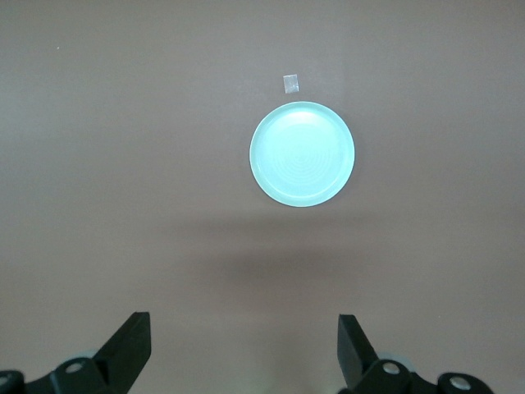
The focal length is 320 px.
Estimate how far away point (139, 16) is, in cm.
53.7
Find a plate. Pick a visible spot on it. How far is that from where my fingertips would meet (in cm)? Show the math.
Where the fingertips would meet: pixel (245, 320), depth ≈ 16.4 cm
Plate: pixel (301, 148), depth ≈ 56.3 cm
Forward = object depth - fingertip depth = 56.3 - 16.4 = 39.9 cm
Right of the fingertips ≈ 7.5 cm
Down from the fingertips ≈ -15.5 cm
Straight-line distance = sqrt(forward^2 + right^2 + down^2) = sqrt(39.9^2 + 7.5^2 + (-15.5)^2) = 43.5 cm
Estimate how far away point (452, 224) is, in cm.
57.2
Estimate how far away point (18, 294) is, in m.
0.64
